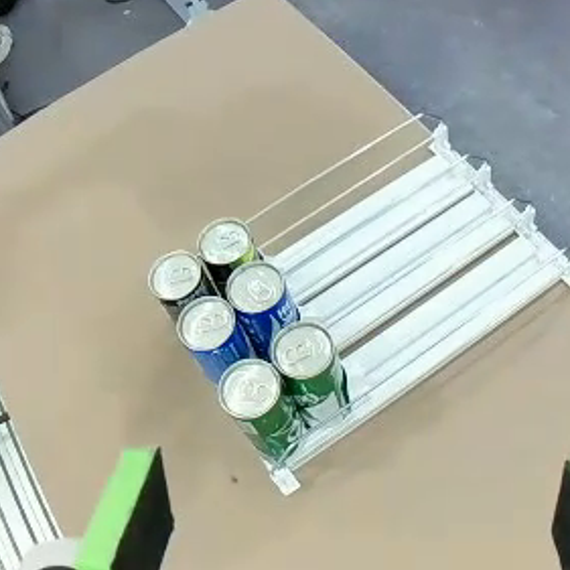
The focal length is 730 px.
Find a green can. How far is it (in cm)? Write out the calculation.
Pixel: (303, 351)
Edge pixels: (283, 382), (337, 359)
Span in pixels = sqrt((337 - 283)^2 + (382 - 359)^2) = 59 px
Actual span: about 4.9 cm
Distance from the camera = focal length * actual span / span in pixels = 730 * 4.9 / 59 = 60.6 cm
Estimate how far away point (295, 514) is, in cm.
66.3
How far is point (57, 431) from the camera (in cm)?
73.4
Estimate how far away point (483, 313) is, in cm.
74.0
